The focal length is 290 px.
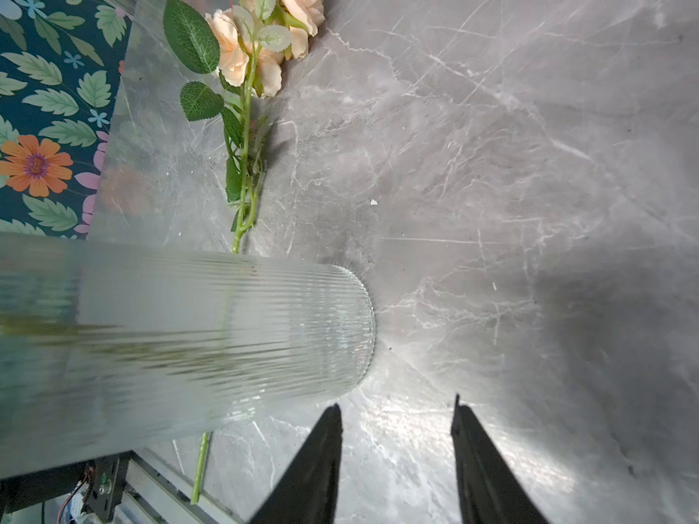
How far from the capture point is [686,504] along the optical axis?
0.095 m

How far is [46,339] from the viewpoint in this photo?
4.21 inches

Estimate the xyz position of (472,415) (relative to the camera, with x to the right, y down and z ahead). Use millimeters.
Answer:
(36, 42, 82)

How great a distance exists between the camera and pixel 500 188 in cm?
15.3

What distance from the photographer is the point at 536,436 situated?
0.129 metres

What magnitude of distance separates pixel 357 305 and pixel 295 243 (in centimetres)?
9.0

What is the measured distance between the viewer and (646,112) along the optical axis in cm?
11.4

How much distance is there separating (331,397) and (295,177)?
0.173 meters

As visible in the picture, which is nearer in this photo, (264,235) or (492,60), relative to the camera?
(492,60)

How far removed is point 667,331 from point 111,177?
2.528ft

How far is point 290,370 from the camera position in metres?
0.158

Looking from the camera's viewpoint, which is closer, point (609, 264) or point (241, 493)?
point (609, 264)

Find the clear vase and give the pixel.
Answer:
(227, 335)

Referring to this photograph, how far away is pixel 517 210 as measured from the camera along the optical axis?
146 mm

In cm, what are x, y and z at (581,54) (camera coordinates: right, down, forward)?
(12.1, -10.2, 13.4)

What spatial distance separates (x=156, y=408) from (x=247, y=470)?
169 millimetres

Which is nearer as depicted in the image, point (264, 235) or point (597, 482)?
point (597, 482)

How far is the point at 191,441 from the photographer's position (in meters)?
0.312
